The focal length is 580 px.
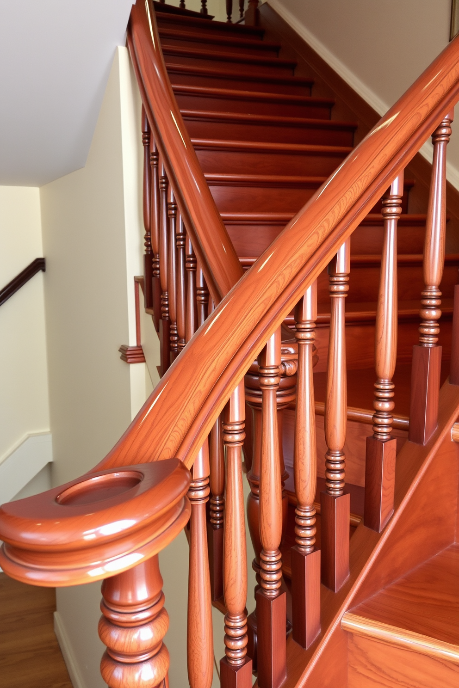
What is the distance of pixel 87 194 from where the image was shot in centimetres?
255

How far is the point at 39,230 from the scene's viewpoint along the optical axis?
11.4 ft

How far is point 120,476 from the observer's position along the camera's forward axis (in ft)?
2.31

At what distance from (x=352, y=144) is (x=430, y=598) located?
256cm

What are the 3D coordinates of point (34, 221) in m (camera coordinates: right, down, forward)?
(-1.16, -0.73, 3.44)

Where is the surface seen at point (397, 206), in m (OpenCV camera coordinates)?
(0.33, -0.27, 1.13)

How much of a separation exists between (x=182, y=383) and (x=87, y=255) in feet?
6.26

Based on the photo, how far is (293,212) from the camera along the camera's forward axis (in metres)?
2.38

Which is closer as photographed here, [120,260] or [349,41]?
[120,260]

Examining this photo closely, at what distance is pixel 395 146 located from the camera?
42.8 inches

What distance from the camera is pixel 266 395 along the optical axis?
961 mm

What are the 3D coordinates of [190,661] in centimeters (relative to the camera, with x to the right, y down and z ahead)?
(-6, 48, 88)

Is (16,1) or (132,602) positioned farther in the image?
(16,1)

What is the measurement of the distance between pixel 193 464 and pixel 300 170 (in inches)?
88.1

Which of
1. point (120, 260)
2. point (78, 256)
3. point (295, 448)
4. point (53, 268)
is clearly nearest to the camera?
point (295, 448)

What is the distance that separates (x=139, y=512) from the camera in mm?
601

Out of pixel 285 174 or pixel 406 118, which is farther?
pixel 285 174

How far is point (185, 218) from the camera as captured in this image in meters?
1.50

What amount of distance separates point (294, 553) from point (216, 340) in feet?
1.46

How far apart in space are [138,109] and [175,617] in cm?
181

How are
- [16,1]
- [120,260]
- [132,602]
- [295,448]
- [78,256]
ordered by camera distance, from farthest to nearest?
[78,256] > [120,260] > [16,1] > [295,448] > [132,602]

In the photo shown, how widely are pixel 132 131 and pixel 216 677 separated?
1.84 m

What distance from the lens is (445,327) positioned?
2.08 meters
